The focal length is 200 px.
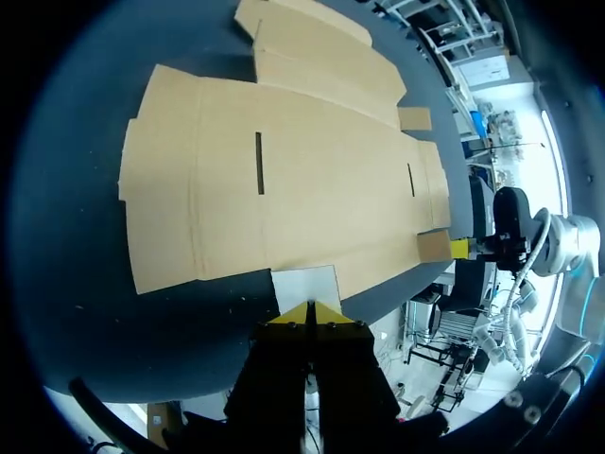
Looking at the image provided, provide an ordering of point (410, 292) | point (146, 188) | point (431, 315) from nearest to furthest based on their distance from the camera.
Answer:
point (146, 188) < point (410, 292) < point (431, 315)

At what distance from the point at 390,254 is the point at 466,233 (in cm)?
40.7

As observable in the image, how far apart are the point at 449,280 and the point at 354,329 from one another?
128.5 cm

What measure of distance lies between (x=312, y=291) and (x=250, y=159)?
91 millimetres

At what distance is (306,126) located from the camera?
14.2 cm

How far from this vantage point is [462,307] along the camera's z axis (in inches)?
33.74

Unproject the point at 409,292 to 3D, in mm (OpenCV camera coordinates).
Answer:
(128, 76, 229)

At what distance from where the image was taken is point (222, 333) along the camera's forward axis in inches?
4.19

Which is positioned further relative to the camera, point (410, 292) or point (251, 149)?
point (410, 292)

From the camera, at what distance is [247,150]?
0.117 m

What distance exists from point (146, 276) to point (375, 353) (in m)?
1.733

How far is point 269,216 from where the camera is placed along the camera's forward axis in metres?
0.126

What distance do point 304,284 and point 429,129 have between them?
0.816 ft

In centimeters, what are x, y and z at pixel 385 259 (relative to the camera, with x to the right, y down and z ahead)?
(7.5, 2.6, 19.1)

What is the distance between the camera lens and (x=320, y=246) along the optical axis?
148 millimetres

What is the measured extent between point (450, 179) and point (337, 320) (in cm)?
41.8

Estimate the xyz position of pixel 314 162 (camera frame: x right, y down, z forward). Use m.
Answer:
(0.002, -0.055, 0.146)

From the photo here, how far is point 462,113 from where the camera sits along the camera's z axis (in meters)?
1.012

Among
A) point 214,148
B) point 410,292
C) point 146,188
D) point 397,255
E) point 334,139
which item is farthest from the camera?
point 410,292

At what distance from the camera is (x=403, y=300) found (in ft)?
0.719

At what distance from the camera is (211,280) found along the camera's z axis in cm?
10.5

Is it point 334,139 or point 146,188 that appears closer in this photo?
point 146,188

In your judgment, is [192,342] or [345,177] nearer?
[192,342]
